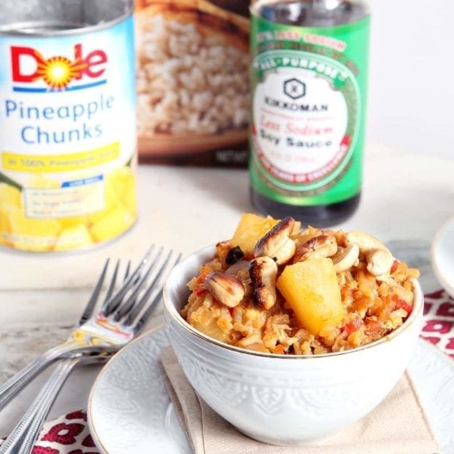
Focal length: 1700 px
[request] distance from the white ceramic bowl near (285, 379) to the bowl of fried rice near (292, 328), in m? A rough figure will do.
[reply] 0.03m
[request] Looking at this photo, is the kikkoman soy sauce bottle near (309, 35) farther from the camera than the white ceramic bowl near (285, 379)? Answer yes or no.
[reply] yes
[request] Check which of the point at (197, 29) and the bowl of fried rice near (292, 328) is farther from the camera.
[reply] the point at (197, 29)
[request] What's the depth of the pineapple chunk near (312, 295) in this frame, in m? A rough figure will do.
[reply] 0.71m
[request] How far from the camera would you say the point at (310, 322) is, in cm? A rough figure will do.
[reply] 71cm
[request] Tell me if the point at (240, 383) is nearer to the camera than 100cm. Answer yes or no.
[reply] yes
